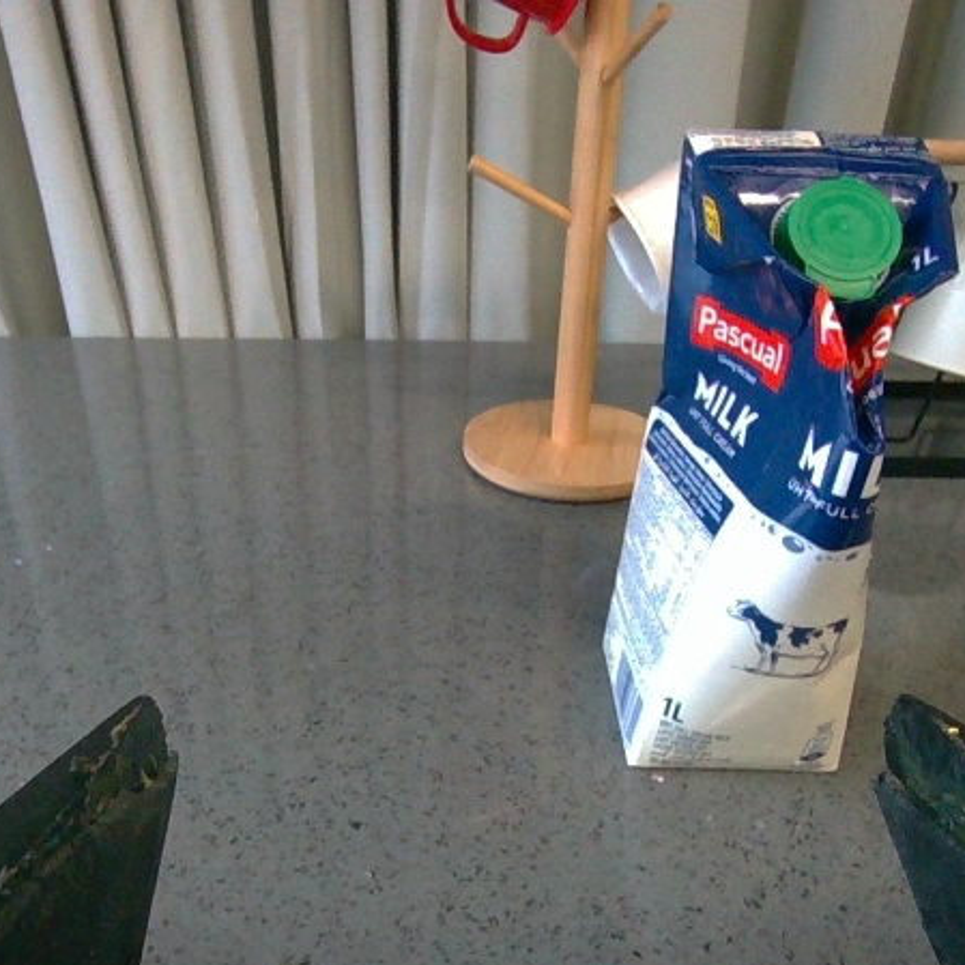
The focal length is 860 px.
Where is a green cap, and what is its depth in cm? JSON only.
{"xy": [843, 231], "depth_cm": 22.3}
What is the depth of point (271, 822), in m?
0.279
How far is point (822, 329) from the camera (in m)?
0.212
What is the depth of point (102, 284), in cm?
70.9
